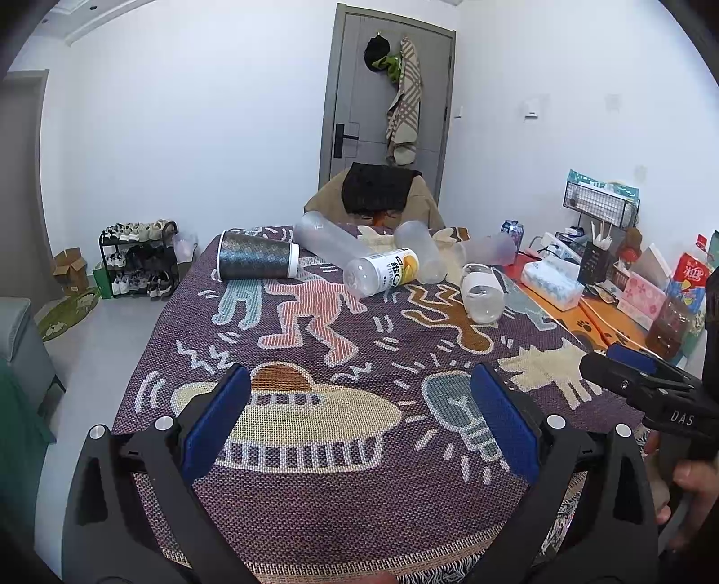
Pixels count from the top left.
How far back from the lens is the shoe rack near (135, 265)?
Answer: About 59.1 inches
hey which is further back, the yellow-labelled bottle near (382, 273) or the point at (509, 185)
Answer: The point at (509, 185)
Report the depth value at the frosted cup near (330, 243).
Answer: About 20.8 inches
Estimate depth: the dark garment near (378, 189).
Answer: About 43.2 inches
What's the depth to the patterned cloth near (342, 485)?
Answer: About 7.2 inches
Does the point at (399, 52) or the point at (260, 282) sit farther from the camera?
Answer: The point at (399, 52)
